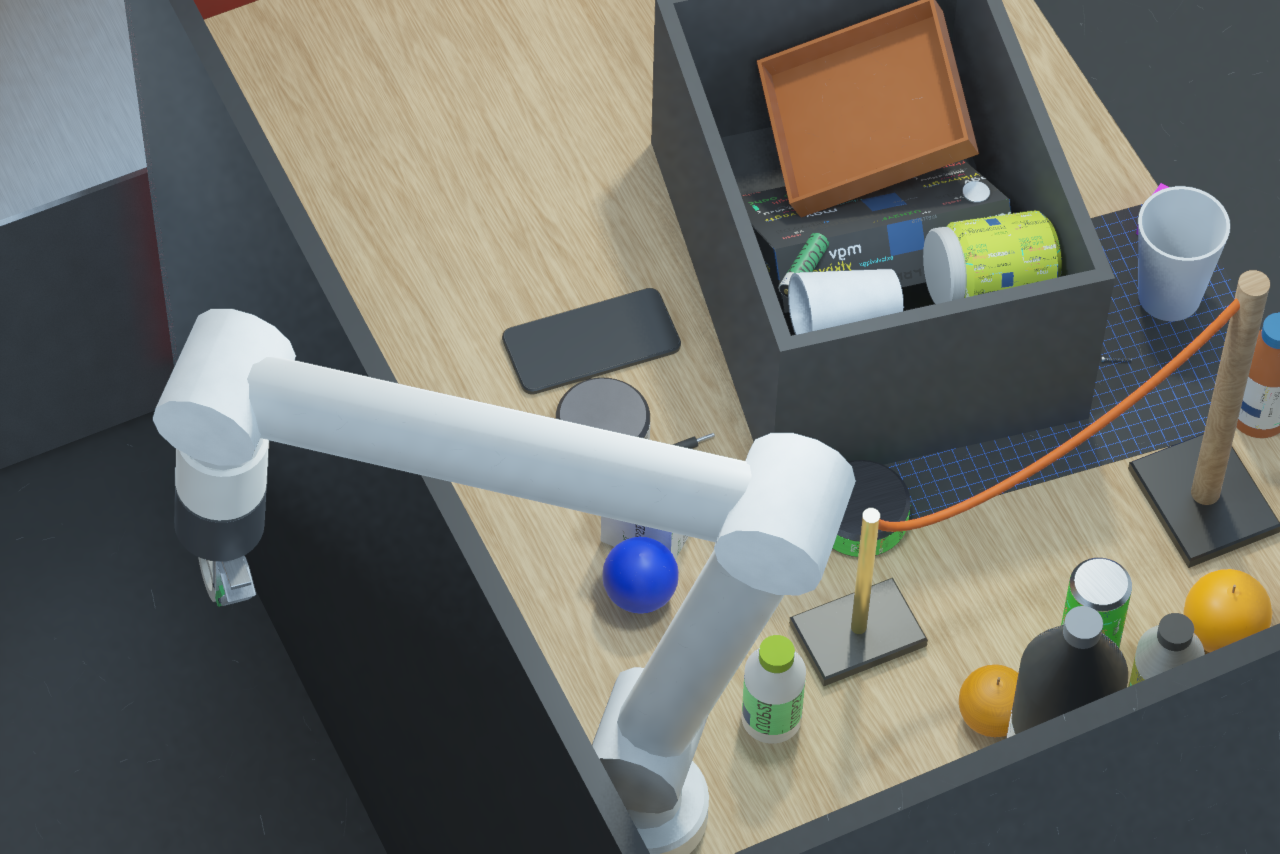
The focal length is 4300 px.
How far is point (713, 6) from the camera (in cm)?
387.8
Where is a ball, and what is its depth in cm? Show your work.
Location: (640, 575)
Opposite edges: (613, 548), (667, 601)
Size in the image = √((667 - 613)² + (601 - 548)²) = 76 px
Physical size ≈ 6.6 cm
Distance = focal length · physical size / size in the image = 4300 · 6.6 / 76 = 373.4 cm
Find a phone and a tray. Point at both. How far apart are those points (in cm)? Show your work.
Phone: at (591, 341), depth ≈ 391.4 cm
Tray: at (867, 107), depth ≈ 387.6 cm
Gap in the image plane ≈ 32.6 cm
Depth gap = 391.4 - 387.6 = 3.8 cm
Total distance = √(gap in the image plane² + depth gap²) = √(32.6² + 3.8²) = 32.8 cm
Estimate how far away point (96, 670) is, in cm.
457.7
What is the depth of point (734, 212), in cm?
373.3
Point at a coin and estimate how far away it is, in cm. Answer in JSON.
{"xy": [976, 192], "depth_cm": 382.9}
